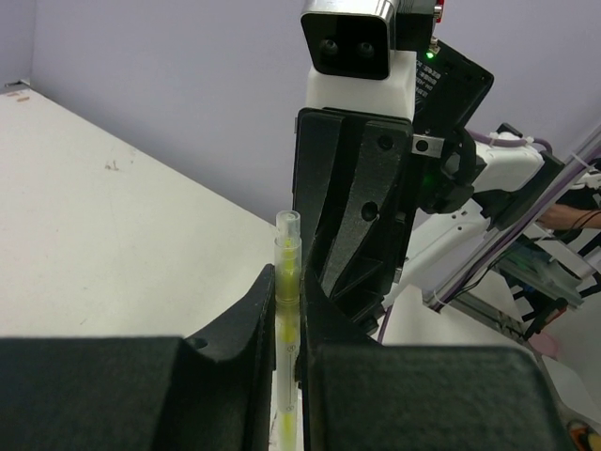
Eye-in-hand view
Question: Which one is closer up, pixel 241,416 or pixel 83,41?
Answer: pixel 241,416

Question: Which one is closer up, the pen @ 286,246 or pixel 146,329?
Answer: pen @ 286,246

Question: Which one is closer up, pixel 142,283 or pixel 53,29?
Answer: pixel 142,283

Question: Which one is closer up, pixel 84,32 or pixel 297,288?
Answer: pixel 297,288

Question: Estimate the true distance between the pen @ 286,246 and pixel 53,29. Report lengths in inches. Roughly is fine.
Answer: 35

Question: Between pixel 146,329 and pixel 83,41, how far is it in inches? Roughly is fine.
Answer: 24

